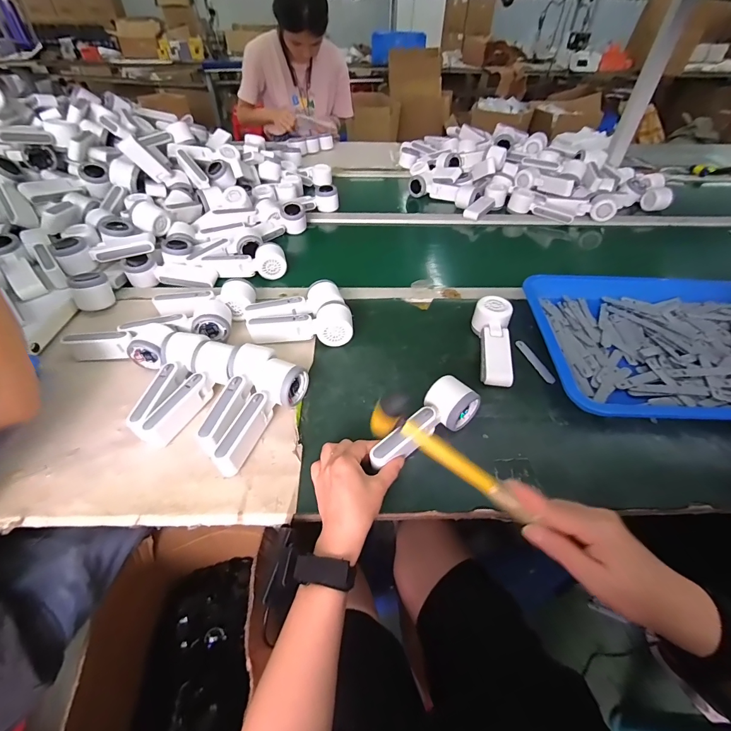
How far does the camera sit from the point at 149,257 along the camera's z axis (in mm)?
712

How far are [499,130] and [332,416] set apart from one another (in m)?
1.100

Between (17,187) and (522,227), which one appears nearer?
(17,187)

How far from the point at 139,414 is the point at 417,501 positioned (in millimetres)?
361

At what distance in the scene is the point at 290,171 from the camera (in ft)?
3.525

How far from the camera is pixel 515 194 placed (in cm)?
98.4

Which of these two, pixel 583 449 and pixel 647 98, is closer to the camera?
pixel 583 449

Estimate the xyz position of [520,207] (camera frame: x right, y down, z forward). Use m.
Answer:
(0.416, -0.424, 0.979)

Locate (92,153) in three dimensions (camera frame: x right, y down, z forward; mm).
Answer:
(-609, -472, 814)

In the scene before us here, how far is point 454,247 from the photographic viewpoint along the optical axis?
1.150 meters

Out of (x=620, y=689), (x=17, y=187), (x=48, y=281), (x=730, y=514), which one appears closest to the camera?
(x=730, y=514)

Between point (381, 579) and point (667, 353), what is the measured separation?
0.651 meters

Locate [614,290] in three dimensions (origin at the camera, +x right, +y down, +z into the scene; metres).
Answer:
(0.471, -0.141, 0.690)

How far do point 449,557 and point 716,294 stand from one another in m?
0.682

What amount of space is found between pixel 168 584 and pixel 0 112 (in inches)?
42.79

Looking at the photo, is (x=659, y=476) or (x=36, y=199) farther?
(x=36, y=199)

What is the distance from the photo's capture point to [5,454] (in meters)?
0.463

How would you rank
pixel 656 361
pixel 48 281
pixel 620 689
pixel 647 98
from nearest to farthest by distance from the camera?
pixel 656 361, pixel 48 281, pixel 620 689, pixel 647 98

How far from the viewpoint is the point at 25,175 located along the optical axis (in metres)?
0.759

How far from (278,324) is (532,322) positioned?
43.9cm

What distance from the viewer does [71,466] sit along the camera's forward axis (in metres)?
0.456

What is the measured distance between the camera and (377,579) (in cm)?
73.0

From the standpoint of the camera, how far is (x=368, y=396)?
53.3 cm
